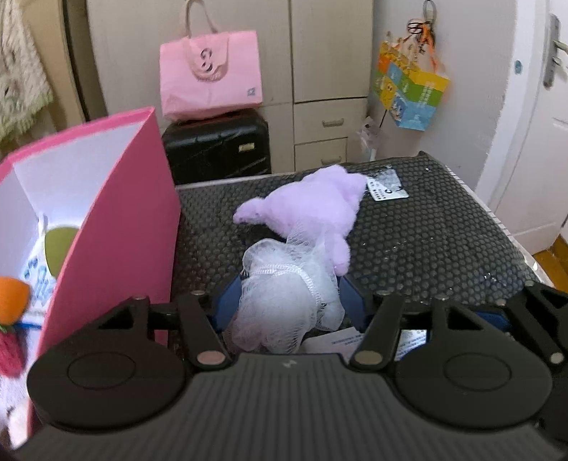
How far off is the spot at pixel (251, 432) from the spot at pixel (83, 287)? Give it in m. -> 0.082 meters.
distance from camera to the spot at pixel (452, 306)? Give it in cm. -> 8.1 centimeters.
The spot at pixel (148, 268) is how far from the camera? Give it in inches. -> 6.1 inches.
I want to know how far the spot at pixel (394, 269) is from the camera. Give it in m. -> 0.199 meters.
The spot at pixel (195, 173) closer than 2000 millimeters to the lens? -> Yes.
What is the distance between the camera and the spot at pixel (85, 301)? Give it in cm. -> 7.9 centimeters.
